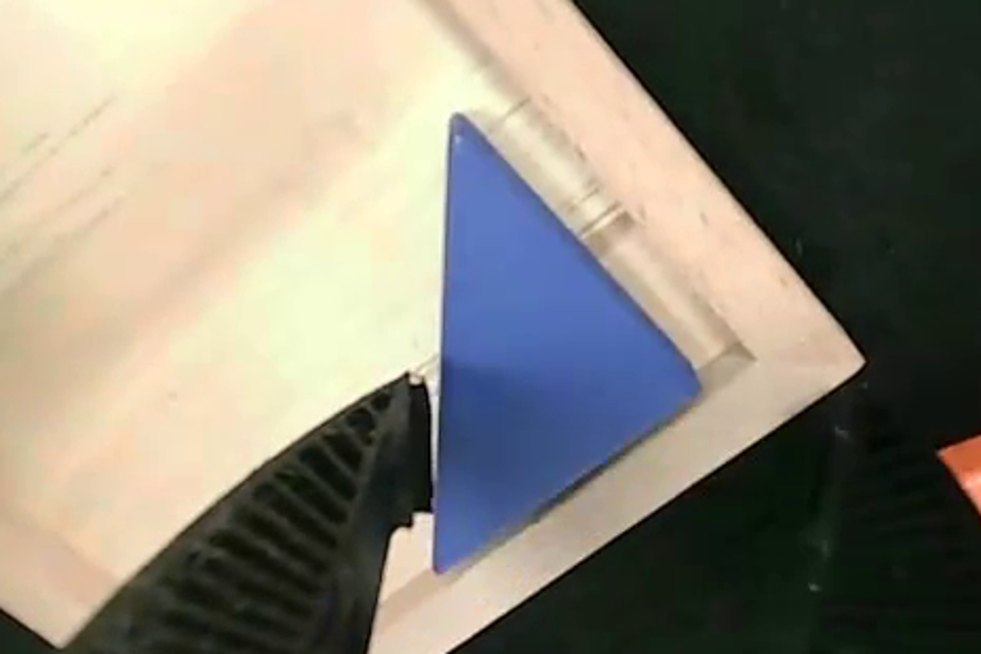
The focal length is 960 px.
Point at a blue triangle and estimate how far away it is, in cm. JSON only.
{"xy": [560, 374], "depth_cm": 14.3}
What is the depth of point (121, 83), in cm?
13.2
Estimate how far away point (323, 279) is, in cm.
14.5
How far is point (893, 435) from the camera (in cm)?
11.8
